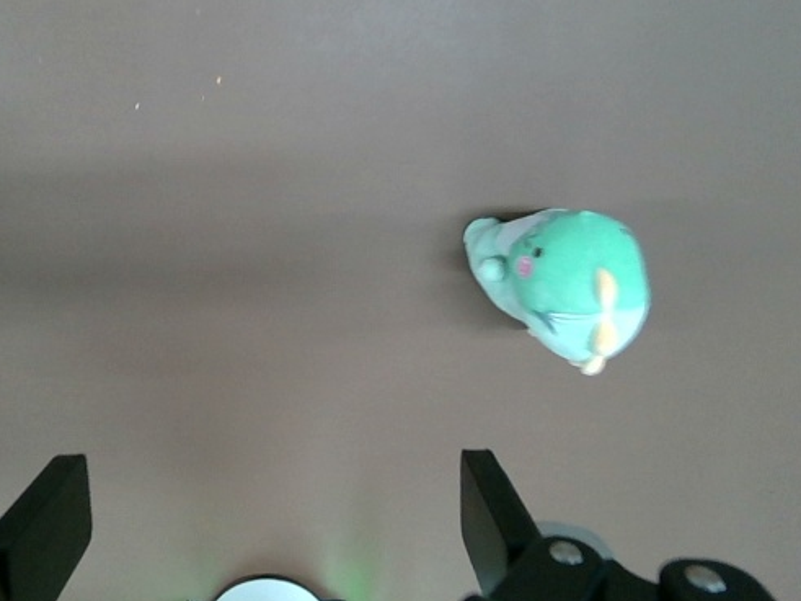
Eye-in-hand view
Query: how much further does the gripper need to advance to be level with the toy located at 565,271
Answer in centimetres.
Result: 29.7 cm
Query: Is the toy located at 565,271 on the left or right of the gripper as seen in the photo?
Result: right
